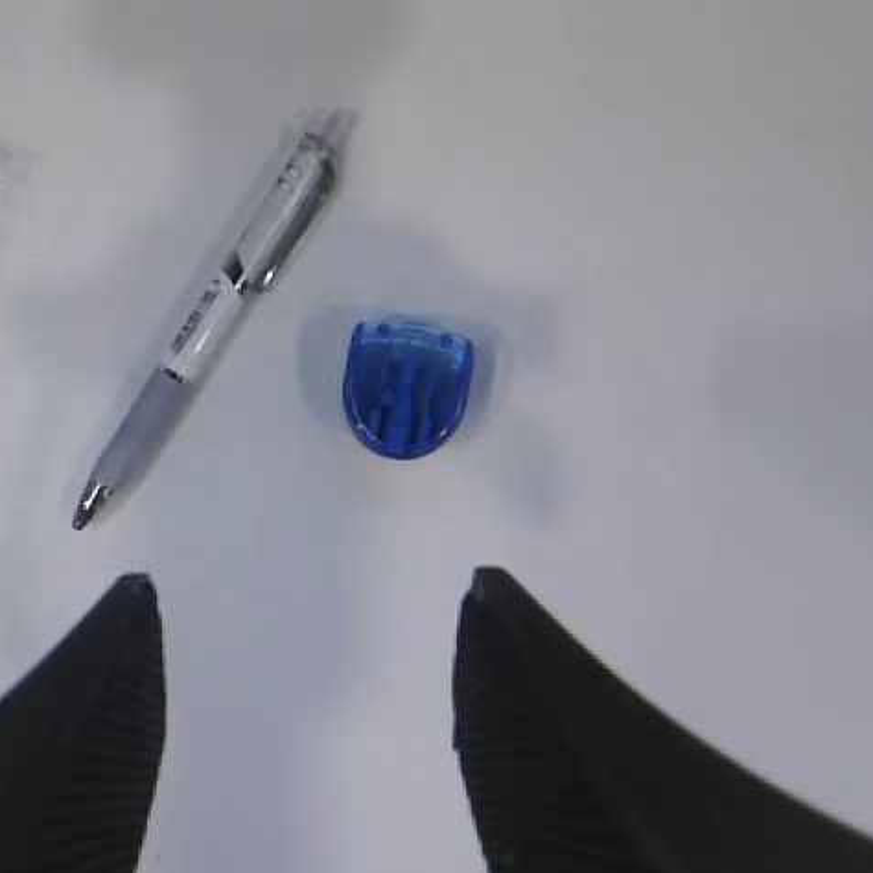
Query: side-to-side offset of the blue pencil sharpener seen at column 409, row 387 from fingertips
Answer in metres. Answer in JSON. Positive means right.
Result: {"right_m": 0.034}
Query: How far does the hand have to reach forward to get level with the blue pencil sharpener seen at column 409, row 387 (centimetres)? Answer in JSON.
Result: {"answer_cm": 13.8}
